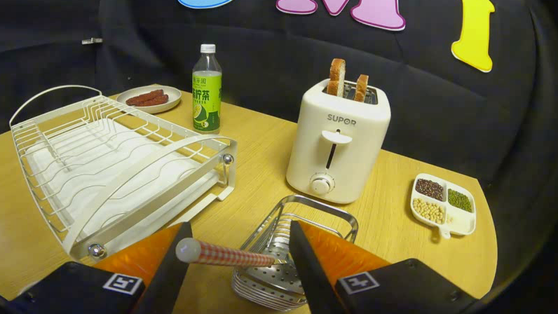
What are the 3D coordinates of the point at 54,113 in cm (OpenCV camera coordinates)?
(-44.4, -8.4, 28.3)

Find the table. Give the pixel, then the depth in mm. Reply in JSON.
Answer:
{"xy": [255, 152], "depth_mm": 433}

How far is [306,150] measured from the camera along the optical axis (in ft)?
0.975

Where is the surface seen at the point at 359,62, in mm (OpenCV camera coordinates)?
(217, -270, 522)

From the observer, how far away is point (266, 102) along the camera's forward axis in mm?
664

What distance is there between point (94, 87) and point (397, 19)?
3.980ft

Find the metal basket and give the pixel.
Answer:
(288, 270)

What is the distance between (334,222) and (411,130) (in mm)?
443

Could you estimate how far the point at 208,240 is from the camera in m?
0.242

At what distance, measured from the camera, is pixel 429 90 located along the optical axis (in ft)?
1.625

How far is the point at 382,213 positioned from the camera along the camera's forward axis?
12.57 inches

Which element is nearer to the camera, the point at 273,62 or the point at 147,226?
the point at 147,226

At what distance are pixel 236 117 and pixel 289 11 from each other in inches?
14.29

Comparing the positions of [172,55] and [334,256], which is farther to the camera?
[172,55]

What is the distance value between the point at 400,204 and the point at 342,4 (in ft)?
1.760

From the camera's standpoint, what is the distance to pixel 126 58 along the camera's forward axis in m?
0.723

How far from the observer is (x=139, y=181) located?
29.5cm

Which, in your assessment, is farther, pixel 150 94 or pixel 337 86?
pixel 150 94

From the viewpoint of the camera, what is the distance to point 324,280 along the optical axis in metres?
0.085
